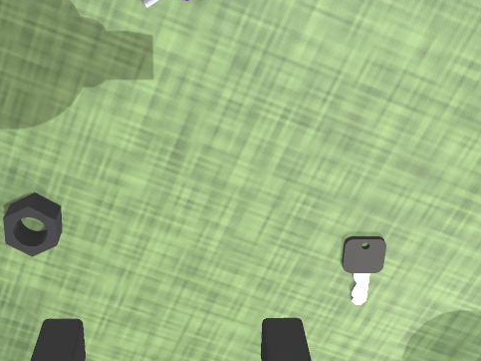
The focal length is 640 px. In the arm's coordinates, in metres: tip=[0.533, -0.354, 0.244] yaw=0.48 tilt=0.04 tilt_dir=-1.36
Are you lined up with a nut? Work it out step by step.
Nut: pixel (28, 235)
Spot straight below the gripper: (188, 59)
Gap right in the image ≈ -0.082 m
Gap up in the image ≈ -0.093 m
Image right, in the arm's axes = (cos(yaw), sin(yaw)) = (cos(0.48), sin(0.48)) = (0.887, 0.462)
Image up, in the arm's axes = (-sin(yaw), cos(yaw)) = (-0.462, 0.887)
Move = gap right × image right + gap up × image up = -0.082 × (0.887, 0.462) + (-0.093) × (-0.462, 0.887) = (-0.030, -0.120) m
Goal = tip + move = (0.533, -0.354) + (-0.030, -0.120) = (0.503, -0.474) m
Length of the move = √((-0.030)² + (-0.120)²) = 0.124 m
Lined up (within 0.02 m)? 0.124 ≥ 0.02, so no
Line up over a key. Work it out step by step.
Key: pixel (362, 262)
Spot straight below the gripper: (188, 59)
Gap right in the image ≈ 0.090 m
Gap up in the image ≈ -0.111 m
Image right, in the arm's axes = (cos(yaw), sin(yaw)) = (cos(0.48), sin(0.48)) = (0.887, 0.462)
Image up, in the arm's axes = (-sin(yaw), cos(yaw)) = (-0.462, 0.887)
Move = gap right × image right + gap up × image up = 0.090 × (0.887, 0.462) + (-0.111) × (-0.462, 0.887) = (0.131, -0.057) m
Goal = tip + move = (0.533, -0.354) + (0.131, -0.057) = (0.664, -0.411) m
Length of the move = √(0.131² + (-0.057)²) = 0.143 m
Lined up to begin with (within 0.02 m)? 0.143 ≥ 0.02, so no
